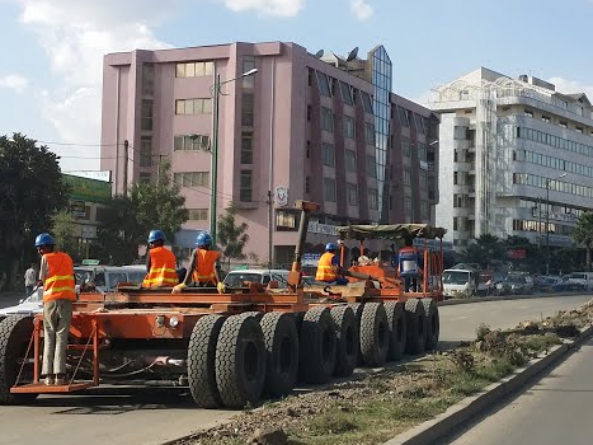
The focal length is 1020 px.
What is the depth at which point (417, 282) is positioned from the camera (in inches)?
838

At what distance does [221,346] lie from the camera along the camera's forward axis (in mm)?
11350

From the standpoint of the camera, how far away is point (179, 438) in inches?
354

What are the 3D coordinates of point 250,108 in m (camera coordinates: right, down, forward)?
(-3.19, -7.93, 71.34)

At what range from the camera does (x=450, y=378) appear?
1345 cm

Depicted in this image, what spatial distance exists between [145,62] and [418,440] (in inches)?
2636

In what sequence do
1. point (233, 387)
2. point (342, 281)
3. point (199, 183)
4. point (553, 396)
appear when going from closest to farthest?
point (233, 387) → point (553, 396) → point (342, 281) → point (199, 183)

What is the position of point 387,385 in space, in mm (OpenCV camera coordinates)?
(1152, 2056, 12875)

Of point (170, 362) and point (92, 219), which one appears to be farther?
point (92, 219)

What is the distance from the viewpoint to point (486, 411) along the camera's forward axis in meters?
12.1

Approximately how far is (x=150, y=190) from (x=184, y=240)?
15.9m

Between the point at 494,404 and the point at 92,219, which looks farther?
the point at 92,219

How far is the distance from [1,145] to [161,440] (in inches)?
1494

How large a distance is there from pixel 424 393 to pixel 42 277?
15.2 feet

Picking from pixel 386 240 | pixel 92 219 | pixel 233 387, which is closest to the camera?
pixel 233 387

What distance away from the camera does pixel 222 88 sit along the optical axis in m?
71.2

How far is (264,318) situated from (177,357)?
1.21 metres

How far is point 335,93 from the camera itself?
7738 cm

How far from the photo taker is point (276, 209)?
70.3 metres

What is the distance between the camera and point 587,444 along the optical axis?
9.62 m

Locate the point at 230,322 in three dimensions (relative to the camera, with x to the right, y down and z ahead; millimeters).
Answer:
(-744, 1124, 11544)

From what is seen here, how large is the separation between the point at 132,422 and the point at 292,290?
178 inches

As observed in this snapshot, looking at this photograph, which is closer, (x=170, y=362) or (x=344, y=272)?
(x=170, y=362)
